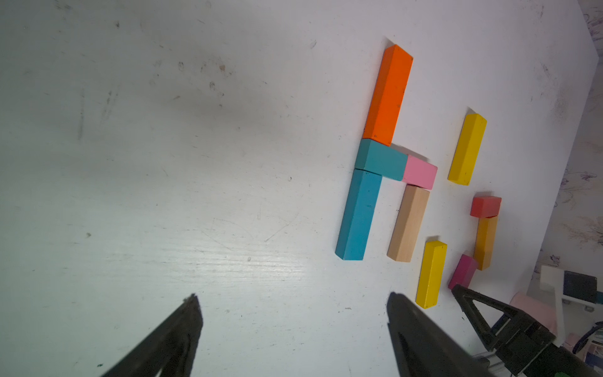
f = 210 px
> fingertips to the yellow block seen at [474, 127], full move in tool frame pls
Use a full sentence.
The fingertips will meet the yellow block seen at [474, 127] after a gripper-frame move of 24.3 cm to the right, 2.4 cm up and 23.1 cm forward.
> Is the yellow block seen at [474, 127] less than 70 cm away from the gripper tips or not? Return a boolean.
True
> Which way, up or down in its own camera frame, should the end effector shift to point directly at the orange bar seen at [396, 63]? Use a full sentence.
Going by the hand-eye camera, the hand must shift toward the orange bar seen at [396, 63] up.
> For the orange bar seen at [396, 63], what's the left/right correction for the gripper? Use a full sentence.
The lateral move that lines the hand up with the orange bar seen at [396, 63] is 9.8 cm to the right.
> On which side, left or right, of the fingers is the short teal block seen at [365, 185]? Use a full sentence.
To reach the short teal block seen at [365, 185], the hand has to go right.
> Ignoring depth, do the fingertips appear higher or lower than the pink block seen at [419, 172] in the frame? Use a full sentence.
In the frame, the fingertips appear lower than the pink block seen at [419, 172].
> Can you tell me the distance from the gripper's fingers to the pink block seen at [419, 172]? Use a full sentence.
The distance separating the pink block seen at [419, 172] from the fingertips is 22.3 cm.
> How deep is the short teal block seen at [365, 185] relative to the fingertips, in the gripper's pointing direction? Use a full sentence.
The along-axis distance from the fingertips to the short teal block seen at [365, 185] works out to 13.2 cm.
